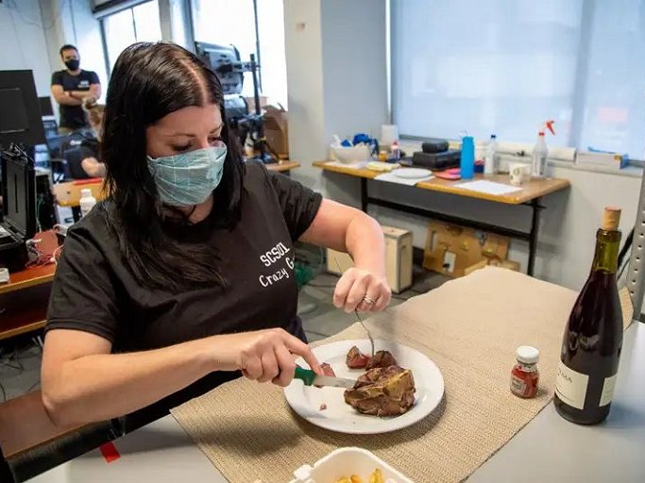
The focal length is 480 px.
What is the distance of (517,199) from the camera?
7.78 ft

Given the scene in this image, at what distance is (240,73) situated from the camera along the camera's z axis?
11.2 ft

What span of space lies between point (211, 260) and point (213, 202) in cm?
16

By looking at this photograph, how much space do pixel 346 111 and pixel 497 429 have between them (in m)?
3.03

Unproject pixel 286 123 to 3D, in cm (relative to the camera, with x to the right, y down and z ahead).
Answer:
(-28, -92, 377)

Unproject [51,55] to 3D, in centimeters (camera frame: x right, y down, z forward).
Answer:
(-398, -274, 721)

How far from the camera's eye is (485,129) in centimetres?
313

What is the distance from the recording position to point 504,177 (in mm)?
2847

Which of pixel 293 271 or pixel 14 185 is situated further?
pixel 14 185

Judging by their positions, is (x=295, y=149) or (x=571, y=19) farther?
(x=295, y=149)

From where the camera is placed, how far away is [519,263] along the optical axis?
3060 mm

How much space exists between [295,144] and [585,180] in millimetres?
2015

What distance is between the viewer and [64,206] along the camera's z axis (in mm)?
2615

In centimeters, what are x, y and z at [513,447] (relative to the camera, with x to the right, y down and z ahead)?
(29, 31, 72)

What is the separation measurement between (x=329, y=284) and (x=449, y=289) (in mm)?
2147

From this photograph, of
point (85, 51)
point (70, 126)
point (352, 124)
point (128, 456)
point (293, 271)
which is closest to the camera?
point (128, 456)

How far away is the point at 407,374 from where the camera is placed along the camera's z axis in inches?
31.6

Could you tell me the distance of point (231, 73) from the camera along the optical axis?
333 centimetres

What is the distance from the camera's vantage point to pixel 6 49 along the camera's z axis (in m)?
6.83

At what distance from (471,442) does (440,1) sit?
314cm

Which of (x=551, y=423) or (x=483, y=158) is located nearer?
(x=551, y=423)

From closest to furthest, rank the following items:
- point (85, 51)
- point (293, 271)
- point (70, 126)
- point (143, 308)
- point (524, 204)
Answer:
1. point (143, 308)
2. point (293, 271)
3. point (524, 204)
4. point (70, 126)
5. point (85, 51)

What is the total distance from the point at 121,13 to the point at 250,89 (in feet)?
10.7
